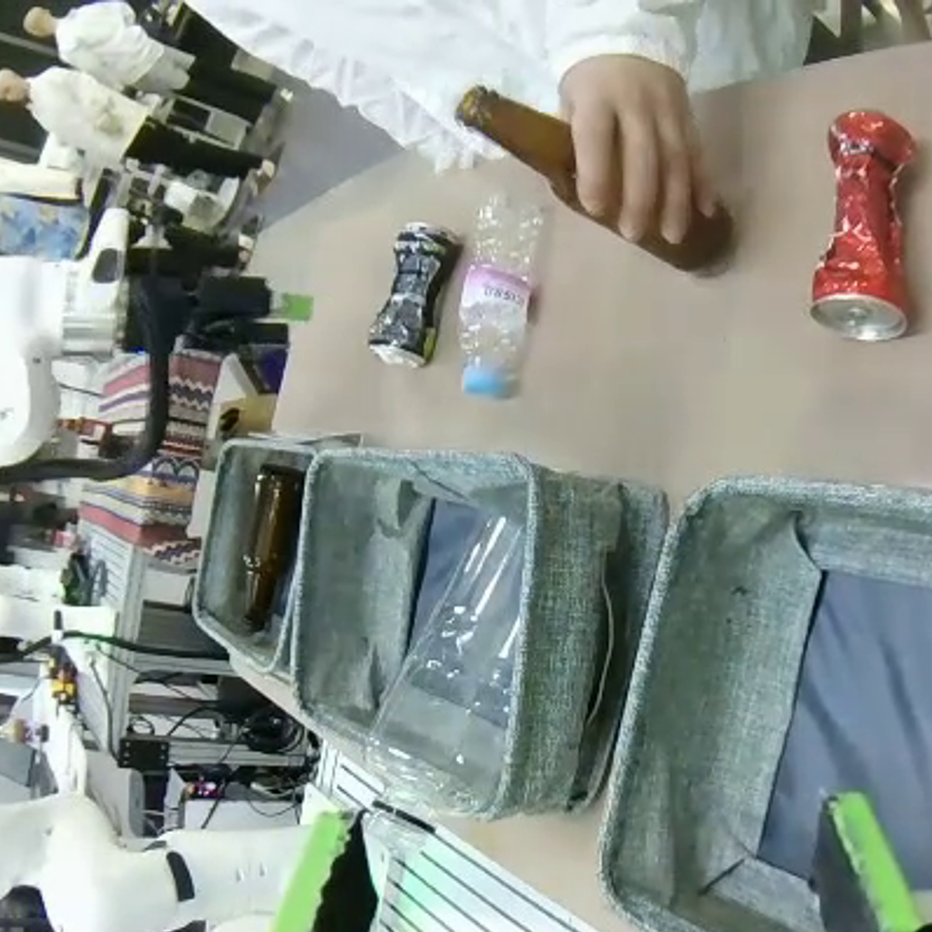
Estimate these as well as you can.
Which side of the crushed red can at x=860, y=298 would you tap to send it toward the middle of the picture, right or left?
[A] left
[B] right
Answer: [B] right
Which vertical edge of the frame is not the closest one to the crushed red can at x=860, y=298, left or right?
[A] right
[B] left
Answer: [B] left
